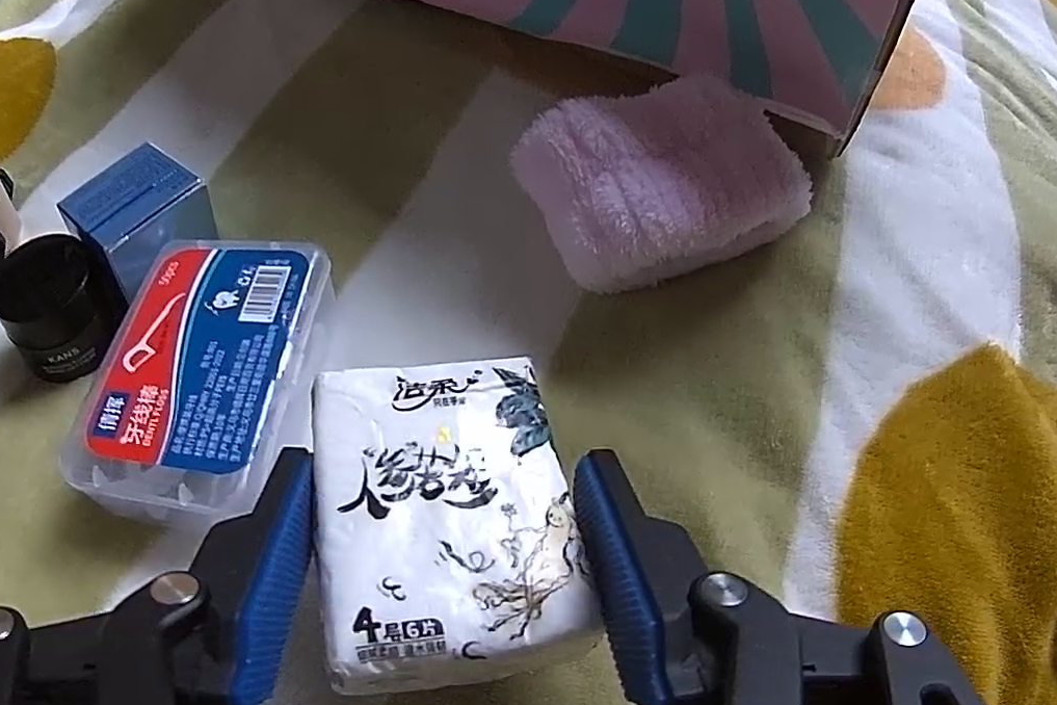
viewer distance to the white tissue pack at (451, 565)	9.8 centimetres
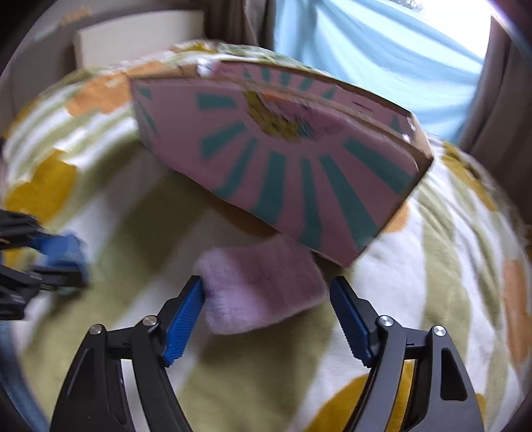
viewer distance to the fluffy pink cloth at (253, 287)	11.1 centimetres
